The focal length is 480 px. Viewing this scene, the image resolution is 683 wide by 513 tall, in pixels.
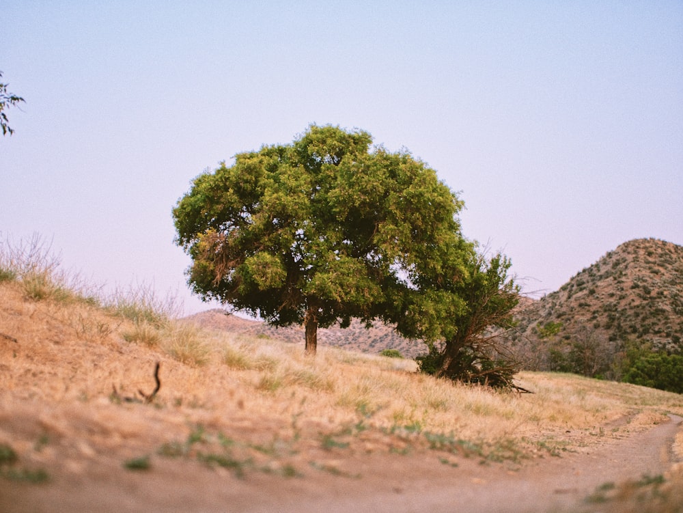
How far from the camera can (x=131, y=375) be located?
798cm

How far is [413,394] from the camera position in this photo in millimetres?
12414

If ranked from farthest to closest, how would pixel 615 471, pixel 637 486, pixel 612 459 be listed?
pixel 612 459, pixel 615 471, pixel 637 486

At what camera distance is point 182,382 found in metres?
8.22

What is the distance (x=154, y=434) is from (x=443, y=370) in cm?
1777

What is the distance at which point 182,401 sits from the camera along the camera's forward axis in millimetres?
5750

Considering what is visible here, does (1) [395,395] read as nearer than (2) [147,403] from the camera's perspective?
No

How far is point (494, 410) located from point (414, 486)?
30.2ft

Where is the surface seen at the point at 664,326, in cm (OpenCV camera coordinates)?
(3851, 840, 5747)

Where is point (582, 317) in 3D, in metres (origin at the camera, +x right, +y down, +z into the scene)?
(31.62, 7.96, 63.06)

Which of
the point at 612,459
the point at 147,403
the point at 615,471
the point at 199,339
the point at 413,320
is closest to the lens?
the point at 147,403

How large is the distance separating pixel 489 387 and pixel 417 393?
7.40 meters

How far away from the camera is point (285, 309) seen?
64.3 feet

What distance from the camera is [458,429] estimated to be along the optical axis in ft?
25.4

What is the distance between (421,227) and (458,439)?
11517 mm

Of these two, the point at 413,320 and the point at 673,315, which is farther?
the point at 673,315

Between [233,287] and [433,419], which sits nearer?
[433,419]

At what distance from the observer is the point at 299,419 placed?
17.5 feet

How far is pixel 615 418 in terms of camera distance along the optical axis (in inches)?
657

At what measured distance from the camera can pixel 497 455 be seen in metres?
5.96

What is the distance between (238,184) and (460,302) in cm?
958

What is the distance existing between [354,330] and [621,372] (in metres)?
32.9

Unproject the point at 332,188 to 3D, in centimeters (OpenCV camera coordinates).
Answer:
(-32, -250, 1783)
